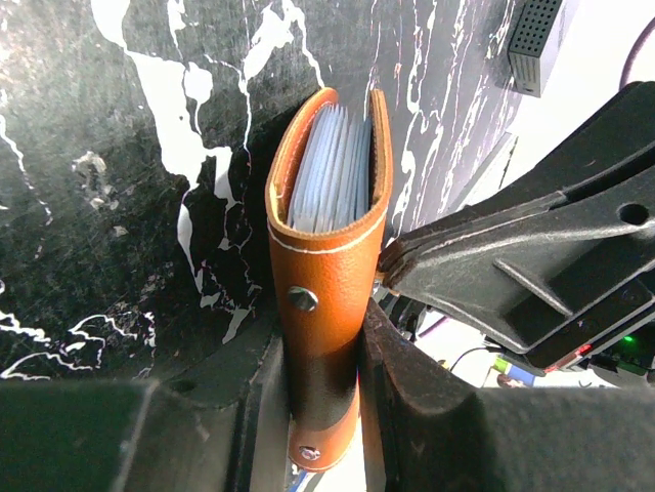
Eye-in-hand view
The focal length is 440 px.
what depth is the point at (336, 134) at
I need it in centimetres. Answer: Around 11.3 centimetres.
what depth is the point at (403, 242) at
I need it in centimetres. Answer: Around 13.3 centimetres.
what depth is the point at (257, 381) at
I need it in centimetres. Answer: Around 7.7 centimetres.
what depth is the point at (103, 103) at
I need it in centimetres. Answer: Around 7.5 centimetres.
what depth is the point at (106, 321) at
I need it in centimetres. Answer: Around 9.5 centimetres.
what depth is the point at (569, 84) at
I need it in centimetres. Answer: Around 53.8 centimetres.
